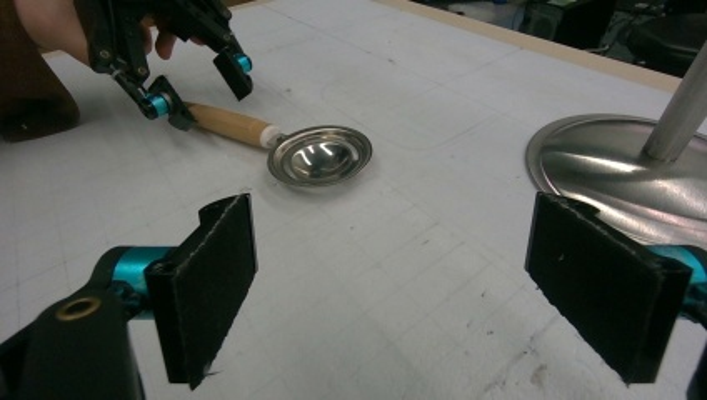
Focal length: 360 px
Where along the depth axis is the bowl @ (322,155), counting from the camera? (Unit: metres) 0.261 metres
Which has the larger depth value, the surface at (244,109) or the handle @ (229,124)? the surface at (244,109)
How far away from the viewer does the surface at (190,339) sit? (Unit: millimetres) 68 millimetres
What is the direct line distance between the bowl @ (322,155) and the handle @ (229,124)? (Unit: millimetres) 82 millimetres
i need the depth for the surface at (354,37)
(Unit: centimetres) 45.2 centimetres
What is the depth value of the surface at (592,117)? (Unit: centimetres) 28.1 centimetres
